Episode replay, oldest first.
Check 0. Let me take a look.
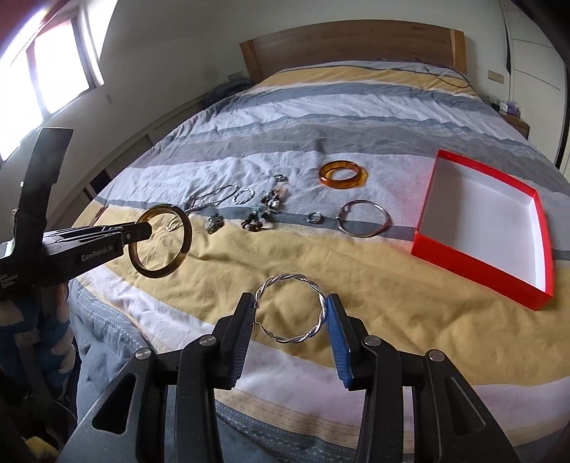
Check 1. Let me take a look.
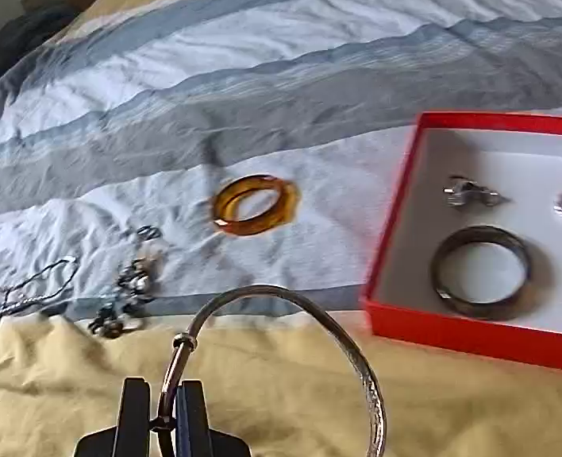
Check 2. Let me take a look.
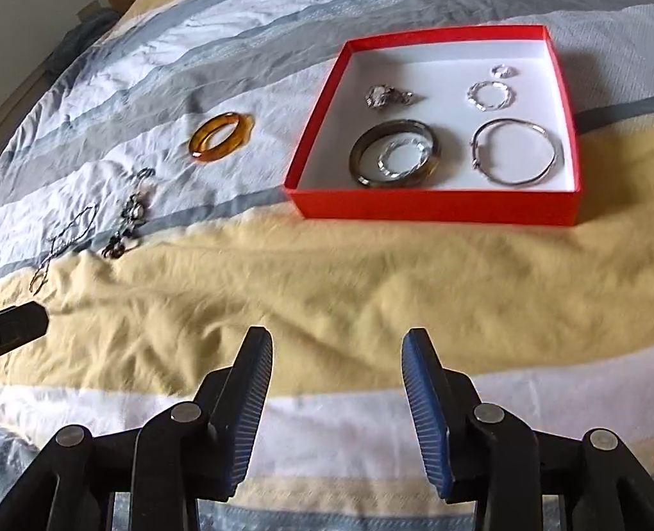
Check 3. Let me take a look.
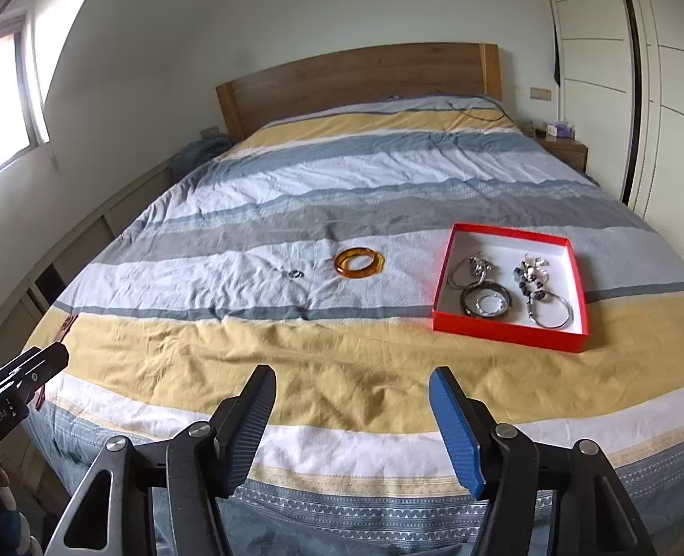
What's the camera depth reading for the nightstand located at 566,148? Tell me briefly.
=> That's 130.3 cm.
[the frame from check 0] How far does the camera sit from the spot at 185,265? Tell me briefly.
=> Around 28.8 cm.
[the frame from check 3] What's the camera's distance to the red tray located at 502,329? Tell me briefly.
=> That's 30.9 cm.
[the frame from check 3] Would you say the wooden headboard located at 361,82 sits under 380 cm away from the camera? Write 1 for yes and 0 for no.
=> 1
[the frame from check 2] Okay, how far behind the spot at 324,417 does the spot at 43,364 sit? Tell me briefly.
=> 11.1 cm.
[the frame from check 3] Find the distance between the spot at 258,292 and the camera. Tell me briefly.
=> 48.5 cm from the camera.
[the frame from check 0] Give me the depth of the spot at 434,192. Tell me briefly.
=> About 27.2 cm.
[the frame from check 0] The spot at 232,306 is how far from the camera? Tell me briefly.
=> It's about 22.7 cm away.
